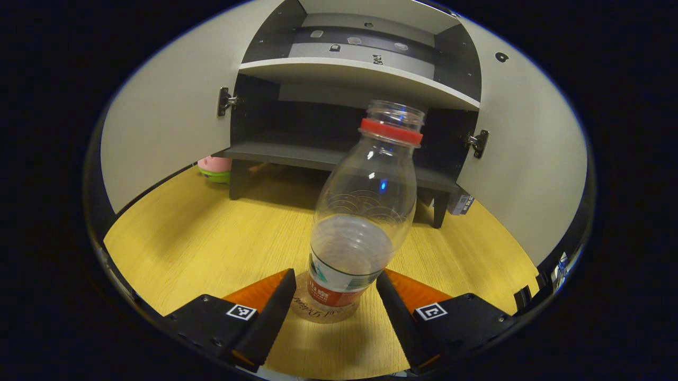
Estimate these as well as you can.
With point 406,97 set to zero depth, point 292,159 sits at -11 centimetres.
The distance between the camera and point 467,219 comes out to 39 centimetres.
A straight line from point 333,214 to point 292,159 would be 18 centimetres long.
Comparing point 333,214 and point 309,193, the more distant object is point 309,193.
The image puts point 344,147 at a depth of 34 centimetres.
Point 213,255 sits 18 centimetres from the camera.
